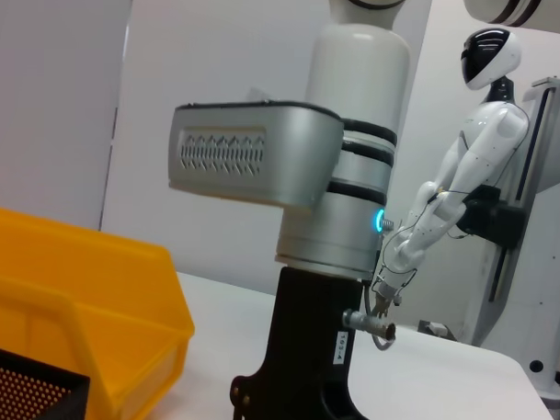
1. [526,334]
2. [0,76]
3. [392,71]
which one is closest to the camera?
[392,71]

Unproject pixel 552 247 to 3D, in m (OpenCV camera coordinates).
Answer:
(0.911, 0.127, 1.905)

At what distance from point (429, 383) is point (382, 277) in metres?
1.458

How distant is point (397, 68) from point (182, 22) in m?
0.517

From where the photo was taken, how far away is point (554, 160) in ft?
6.169

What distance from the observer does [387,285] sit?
1998mm

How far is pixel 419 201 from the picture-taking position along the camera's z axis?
2.144 meters

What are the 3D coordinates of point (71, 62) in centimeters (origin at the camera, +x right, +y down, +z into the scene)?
(-25.1, -17.7, 67.7)

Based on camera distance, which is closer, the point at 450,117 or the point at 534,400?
the point at 534,400

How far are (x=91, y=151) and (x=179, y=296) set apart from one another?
0.406 metres

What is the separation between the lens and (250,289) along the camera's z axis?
2.687ft

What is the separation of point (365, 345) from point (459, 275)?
199.2 centimetres

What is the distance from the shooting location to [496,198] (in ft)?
6.400

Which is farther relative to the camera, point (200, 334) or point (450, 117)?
point (450, 117)

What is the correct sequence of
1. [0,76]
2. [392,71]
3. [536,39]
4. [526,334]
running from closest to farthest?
[392,71] → [0,76] → [526,334] → [536,39]

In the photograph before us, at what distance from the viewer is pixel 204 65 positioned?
0.790 meters

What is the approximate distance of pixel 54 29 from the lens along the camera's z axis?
63.1cm

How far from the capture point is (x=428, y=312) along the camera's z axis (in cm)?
254.5

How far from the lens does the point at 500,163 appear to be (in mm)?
1822

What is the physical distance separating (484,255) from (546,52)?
3.262 feet

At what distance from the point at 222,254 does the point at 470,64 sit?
1.491m

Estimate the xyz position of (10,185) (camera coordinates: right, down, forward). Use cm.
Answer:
(-29.2, -2.7, 61.0)

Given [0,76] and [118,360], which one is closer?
[118,360]
